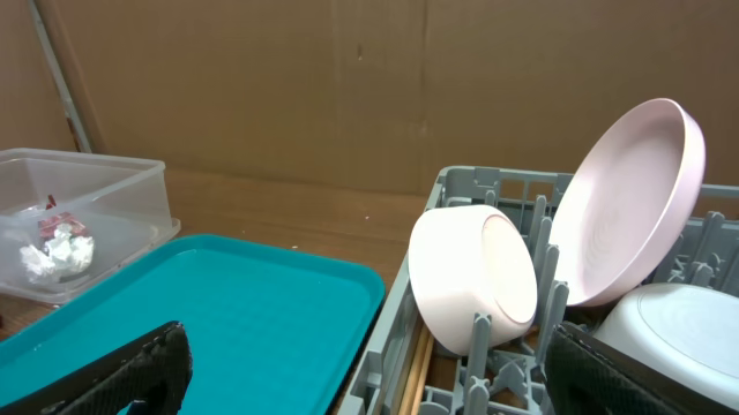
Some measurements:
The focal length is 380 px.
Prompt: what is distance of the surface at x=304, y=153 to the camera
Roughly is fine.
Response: 27 in.

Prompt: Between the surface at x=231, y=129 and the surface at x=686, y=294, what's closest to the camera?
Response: That would be the surface at x=686, y=294.

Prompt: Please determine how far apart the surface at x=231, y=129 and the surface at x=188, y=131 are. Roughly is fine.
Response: Around 4 in, point to point.

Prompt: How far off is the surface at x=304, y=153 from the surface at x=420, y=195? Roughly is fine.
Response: I'd say 9 in.

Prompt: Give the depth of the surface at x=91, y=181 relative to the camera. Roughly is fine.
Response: Looks like 22 in.

